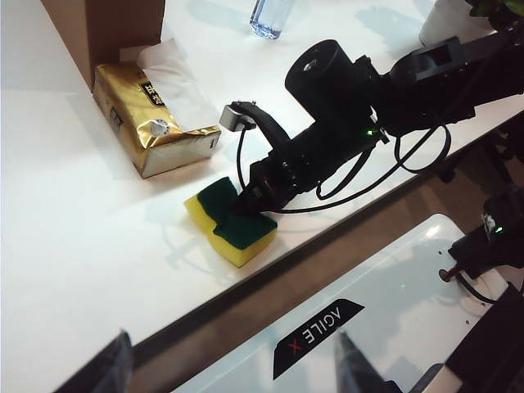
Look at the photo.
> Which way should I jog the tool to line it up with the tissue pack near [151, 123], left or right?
Left.
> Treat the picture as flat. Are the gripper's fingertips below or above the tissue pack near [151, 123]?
Below.
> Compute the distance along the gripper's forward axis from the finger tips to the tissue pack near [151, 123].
0.34 m.
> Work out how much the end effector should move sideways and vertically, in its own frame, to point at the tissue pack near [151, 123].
Left by 0.13 m, then down by 0.05 m.
